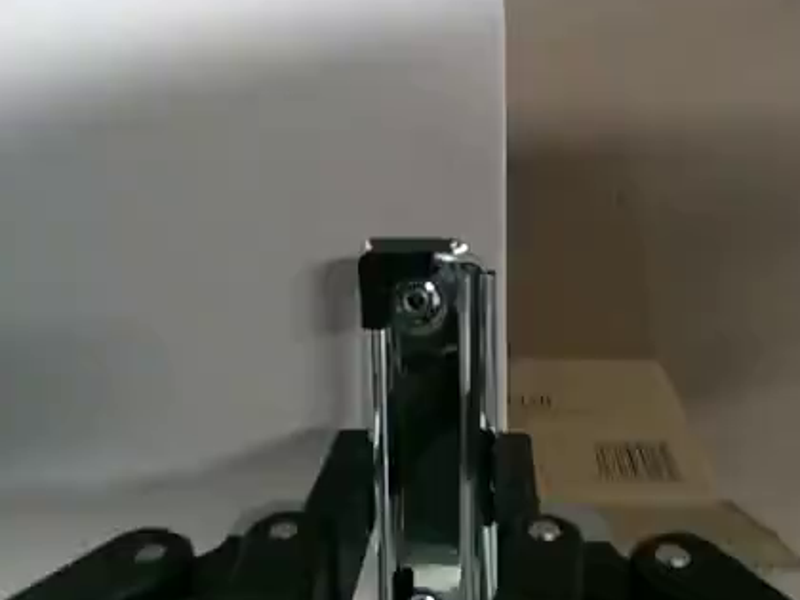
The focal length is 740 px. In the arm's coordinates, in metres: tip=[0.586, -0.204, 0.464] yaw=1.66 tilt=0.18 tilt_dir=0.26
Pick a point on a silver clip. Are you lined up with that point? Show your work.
Silver clip: at (420, 395)
Where the gripper would land: (436, 471)
Offset right in the image ≈ -0.002 m
Offset up in the image ≈ 0.021 m
Image right, in the arm's axes = (cos(yaw), sin(yaw)) = (cos(1.66), sin(1.66)) = (-0.089, 0.996)
Image up, in the arm's axes = (-sin(yaw), cos(yaw)) = (-0.996, -0.089)
Move = offset right * image right + offset up * image up = -0.002 * (-0.089, 0.996) + 0.021 * (-0.996, -0.089) = (-0.021, -0.004) m
Target = tip + move = (0.586, -0.204) + (-0.021, -0.004) = (0.565, -0.208) m
Distance to move = sqrt((-0.021)^2 + (-0.004)^2) = 0.021 m
Lined up (within 0.02 m)? 0.021 >= 0.02, so no
